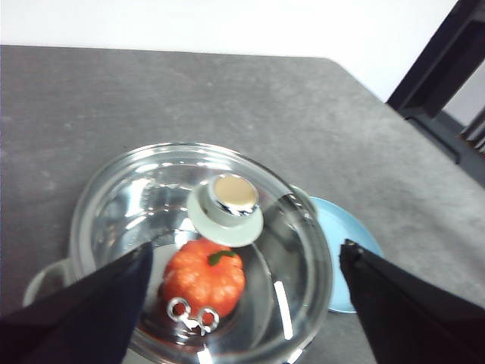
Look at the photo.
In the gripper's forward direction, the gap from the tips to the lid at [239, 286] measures 6.3 inches.
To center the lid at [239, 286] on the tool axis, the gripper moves 0.3 inches left and 5.4 inches down.
